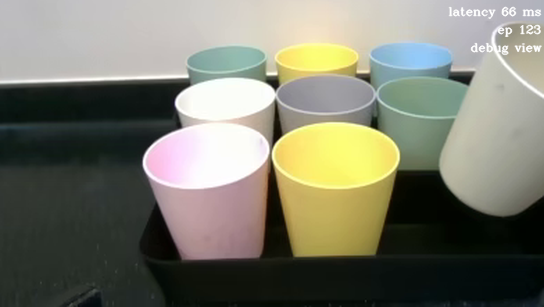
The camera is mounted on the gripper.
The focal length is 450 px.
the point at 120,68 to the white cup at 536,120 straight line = 0.509m
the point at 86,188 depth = 0.445m
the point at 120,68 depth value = 0.589m
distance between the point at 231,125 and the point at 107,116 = 0.316m
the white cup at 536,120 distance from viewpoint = 0.198m
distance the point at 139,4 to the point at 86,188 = 0.236m
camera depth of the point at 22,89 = 0.575m
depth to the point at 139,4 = 0.552m
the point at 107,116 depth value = 0.580m
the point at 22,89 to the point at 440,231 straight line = 0.516m
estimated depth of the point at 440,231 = 0.347m
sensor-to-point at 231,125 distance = 0.320m
